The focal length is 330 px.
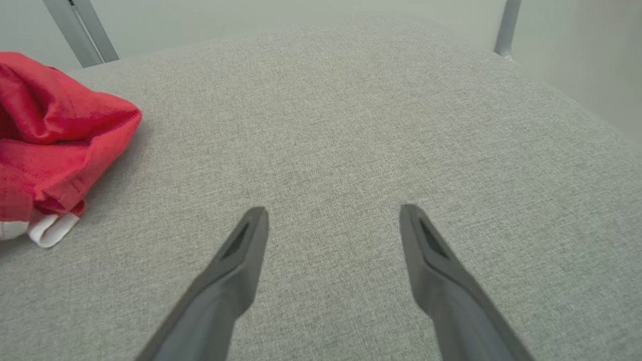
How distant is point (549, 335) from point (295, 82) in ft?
0.828

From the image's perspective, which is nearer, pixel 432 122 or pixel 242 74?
pixel 432 122

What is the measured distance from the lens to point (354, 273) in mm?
164

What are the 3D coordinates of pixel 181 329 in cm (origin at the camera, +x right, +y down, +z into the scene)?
(-2.8, 3.0, 6.5)

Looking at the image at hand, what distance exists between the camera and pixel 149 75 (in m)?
0.337

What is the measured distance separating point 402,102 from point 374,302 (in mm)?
168

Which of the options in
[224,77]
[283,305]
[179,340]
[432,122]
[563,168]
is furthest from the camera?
[224,77]

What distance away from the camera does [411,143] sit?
8.96 inches

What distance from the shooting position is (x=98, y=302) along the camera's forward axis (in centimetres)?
16.1

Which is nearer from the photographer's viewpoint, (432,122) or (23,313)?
(23,313)

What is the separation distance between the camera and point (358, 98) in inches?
10.67

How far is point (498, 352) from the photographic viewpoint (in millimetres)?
61

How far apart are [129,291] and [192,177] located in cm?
7.8

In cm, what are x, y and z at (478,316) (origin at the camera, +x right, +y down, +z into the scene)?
(3.3, 2.9, 6.8)

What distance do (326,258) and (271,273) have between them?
29 millimetres

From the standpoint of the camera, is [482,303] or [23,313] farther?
[23,313]

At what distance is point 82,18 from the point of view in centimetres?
62.7

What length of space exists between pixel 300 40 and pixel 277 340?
1.067 ft

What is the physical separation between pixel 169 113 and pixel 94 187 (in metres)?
0.086

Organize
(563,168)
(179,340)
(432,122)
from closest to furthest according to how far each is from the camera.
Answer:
(179,340) < (563,168) < (432,122)

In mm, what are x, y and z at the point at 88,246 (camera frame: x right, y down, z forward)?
(-130, 37, 182)

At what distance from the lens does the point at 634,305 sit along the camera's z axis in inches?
5.67

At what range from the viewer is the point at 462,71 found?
0.986ft
